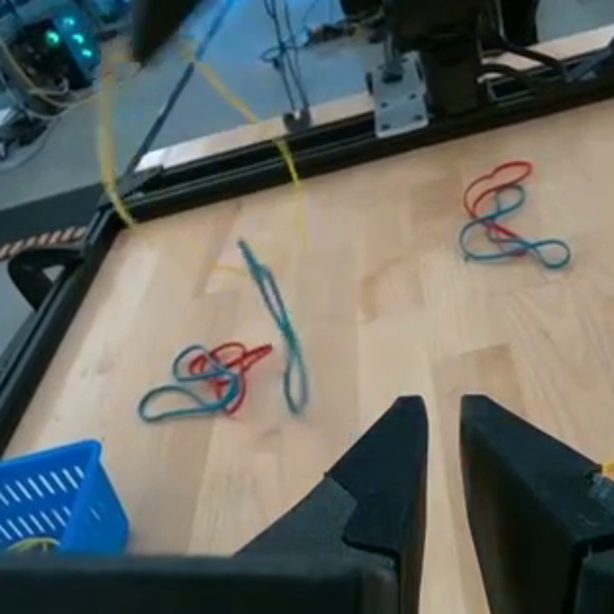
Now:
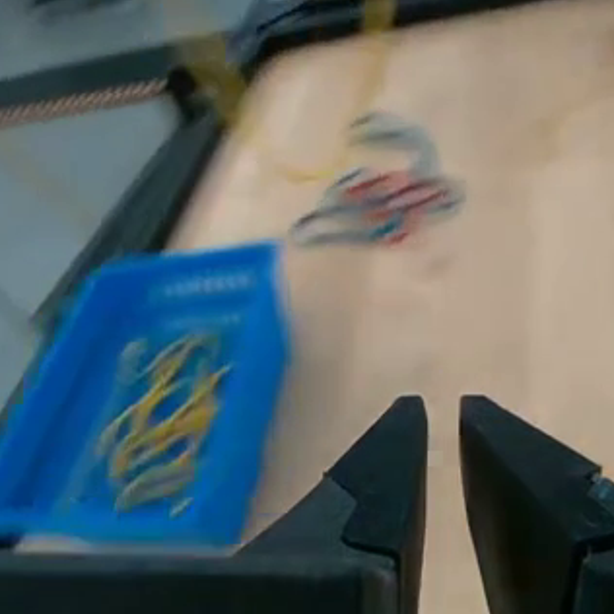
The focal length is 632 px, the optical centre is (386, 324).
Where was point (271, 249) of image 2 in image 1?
[94, 447]
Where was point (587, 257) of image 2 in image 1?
hidden
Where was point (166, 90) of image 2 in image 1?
[14, 274]
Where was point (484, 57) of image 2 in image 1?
[317, 219]
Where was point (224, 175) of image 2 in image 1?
[71, 357]
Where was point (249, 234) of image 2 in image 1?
[94, 419]
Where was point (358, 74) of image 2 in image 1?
[203, 244]
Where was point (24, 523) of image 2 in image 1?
out of view
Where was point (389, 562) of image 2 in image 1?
on the gripper
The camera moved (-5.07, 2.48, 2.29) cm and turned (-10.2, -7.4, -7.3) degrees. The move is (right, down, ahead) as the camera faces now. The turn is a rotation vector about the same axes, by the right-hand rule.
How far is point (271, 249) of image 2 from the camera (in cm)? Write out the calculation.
Same point in image 1: (94, 447)
Lens distortion: small
With the camera's turn undone = (94, 447) rotated by (10.2, 7.4, 7.3) degrees = (186, 299)
Parallax in x = 186 - 271 = -85 px
Pixels from centre = 186 - 386 = -200 px
Depth = (focal length · move right - pixels from centre · move ahead) / parallax = (632 · (-5.07) - (-200) · 2.29) / (-85) = (-3204.24 - (-458)) / (-85) = -2746.24 / (-85) = 32.3 cm
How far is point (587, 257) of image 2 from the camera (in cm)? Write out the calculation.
Same point in image 1: hidden, so can't triangulate
Depth ≈ 33.6 cm
